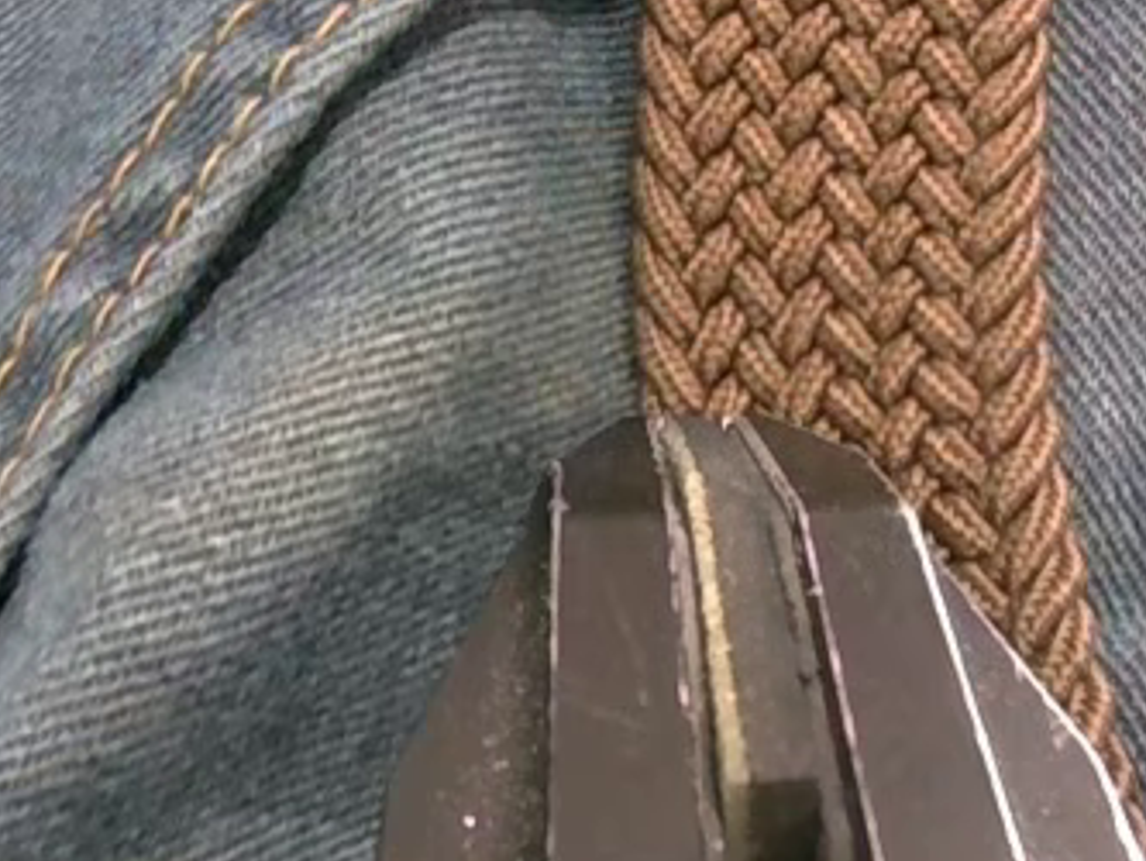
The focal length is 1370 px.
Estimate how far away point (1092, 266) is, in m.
0.092
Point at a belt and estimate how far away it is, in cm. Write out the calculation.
Pixel: (855, 91)
Opposite edges: (635, 191), (1044, 177)
Span in the image = sqrt((1044 - 635)**2 + (191 - 177)**2) = 409 px
Actual span ~ 2.9 cm
Distance from the camera = focal length * actual span / span in the image = 1370 * 2.9 / 409 = 9.7 cm
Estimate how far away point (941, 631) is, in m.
0.067
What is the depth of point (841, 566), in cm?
7.1
